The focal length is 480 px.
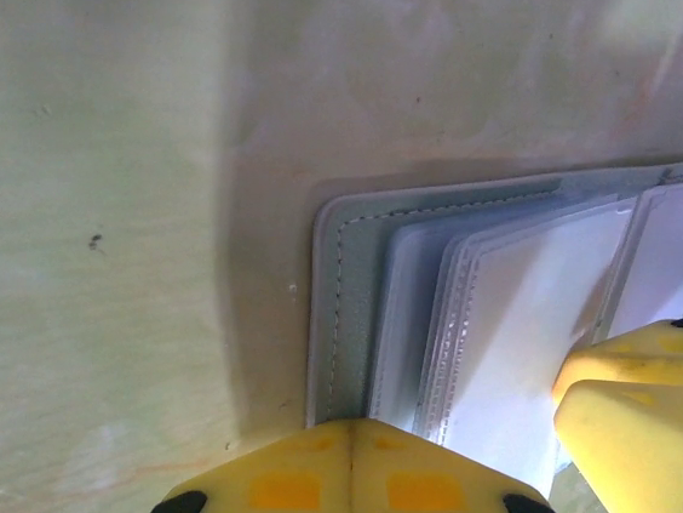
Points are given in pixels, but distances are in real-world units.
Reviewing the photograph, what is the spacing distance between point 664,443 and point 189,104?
0.332 ft

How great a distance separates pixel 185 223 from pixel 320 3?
0.111 feet

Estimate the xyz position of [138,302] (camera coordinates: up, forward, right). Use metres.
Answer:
(-0.006, 0.063, -0.027)

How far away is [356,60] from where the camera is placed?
2.68 inches

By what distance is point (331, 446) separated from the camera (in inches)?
3.04

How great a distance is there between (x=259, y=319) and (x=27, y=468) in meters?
0.037

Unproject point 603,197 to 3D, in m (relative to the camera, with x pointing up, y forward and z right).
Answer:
(0.014, 0.110, 0.061)

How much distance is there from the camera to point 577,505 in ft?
0.677

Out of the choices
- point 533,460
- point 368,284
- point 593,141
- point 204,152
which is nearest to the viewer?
point 204,152

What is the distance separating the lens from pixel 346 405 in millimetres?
91

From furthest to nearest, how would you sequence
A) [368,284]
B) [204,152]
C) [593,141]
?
1. [593,141]
2. [368,284]
3. [204,152]

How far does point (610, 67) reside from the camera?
102mm

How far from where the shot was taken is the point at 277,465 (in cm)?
7.2

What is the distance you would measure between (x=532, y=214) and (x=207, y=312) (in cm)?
6.5

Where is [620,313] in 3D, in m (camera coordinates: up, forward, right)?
(-0.017, 0.138, 0.082)

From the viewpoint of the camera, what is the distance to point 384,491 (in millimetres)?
64

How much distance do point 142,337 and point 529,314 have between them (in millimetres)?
77

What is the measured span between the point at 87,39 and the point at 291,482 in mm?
61

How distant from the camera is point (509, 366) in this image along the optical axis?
10.6 cm

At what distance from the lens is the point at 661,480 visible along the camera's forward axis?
8.9 centimetres

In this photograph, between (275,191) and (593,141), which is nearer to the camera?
(275,191)

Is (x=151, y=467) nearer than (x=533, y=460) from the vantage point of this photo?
Yes

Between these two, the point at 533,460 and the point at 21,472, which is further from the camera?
the point at 533,460
